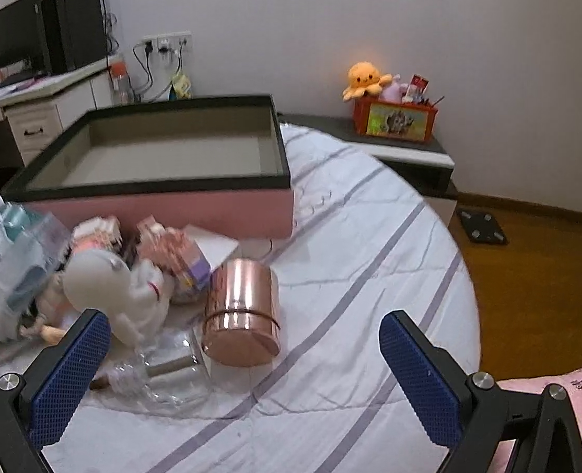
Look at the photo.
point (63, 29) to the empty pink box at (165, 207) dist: 1.249m
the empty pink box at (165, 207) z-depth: 0.245m
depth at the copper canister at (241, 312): 0.173m
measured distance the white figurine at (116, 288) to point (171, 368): 0.057m
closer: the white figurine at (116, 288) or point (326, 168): The white figurine at (116, 288)
